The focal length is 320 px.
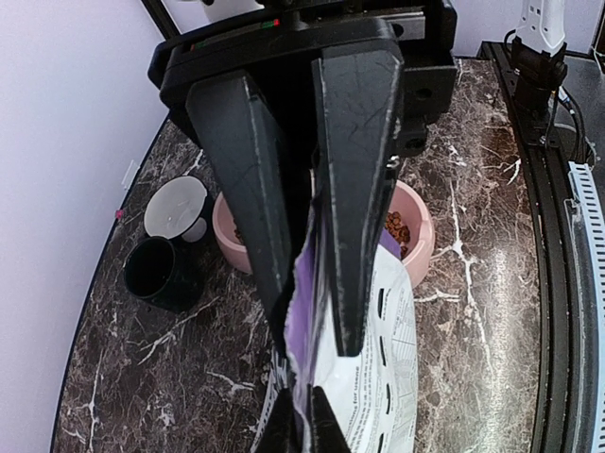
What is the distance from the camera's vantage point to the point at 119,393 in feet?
1.33

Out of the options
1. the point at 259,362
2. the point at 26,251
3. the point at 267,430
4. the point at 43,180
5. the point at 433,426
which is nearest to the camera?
the point at 267,430

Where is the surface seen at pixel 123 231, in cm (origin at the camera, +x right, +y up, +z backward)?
(-32.5, -0.7, -55.7)

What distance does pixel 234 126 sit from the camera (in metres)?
0.08

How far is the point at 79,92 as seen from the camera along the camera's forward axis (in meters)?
0.49

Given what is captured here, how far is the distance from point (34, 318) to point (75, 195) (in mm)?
237

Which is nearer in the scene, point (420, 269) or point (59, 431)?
point (420, 269)

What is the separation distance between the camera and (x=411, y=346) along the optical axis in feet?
0.74

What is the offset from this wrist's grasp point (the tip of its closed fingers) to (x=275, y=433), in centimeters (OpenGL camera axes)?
(-0.7, 0.6, 2.7)

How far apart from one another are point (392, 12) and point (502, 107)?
52.1 cm

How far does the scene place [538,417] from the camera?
0.25m

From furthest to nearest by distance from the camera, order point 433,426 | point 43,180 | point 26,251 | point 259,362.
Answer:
point 43,180
point 26,251
point 259,362
point 433,426

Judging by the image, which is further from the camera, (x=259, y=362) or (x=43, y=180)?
(x=43, y=180)

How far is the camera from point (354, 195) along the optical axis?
0.236 ft

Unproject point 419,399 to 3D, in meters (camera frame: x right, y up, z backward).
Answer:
(0.138, -0.191, -0.308)

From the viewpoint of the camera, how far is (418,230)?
1.199 ft

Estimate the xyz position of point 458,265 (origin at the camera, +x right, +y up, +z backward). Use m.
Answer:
(0.203, -0.046, -0.366)

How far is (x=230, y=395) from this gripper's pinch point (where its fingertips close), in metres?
0.33

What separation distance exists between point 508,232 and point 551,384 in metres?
0.20

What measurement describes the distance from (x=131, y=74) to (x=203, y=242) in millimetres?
441

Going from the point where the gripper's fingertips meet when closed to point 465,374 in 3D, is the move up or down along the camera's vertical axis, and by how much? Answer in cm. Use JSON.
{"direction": "down", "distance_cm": 11.0}

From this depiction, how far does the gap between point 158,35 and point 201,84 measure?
79.3cm

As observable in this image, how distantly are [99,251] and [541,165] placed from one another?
0.80 m

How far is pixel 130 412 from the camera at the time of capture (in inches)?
15.14

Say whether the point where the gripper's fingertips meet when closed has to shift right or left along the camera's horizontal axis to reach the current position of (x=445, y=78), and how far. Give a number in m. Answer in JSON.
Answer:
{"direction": "right", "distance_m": 0.046}

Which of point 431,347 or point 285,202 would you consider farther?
point 431,347

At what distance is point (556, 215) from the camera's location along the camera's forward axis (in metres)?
0.35
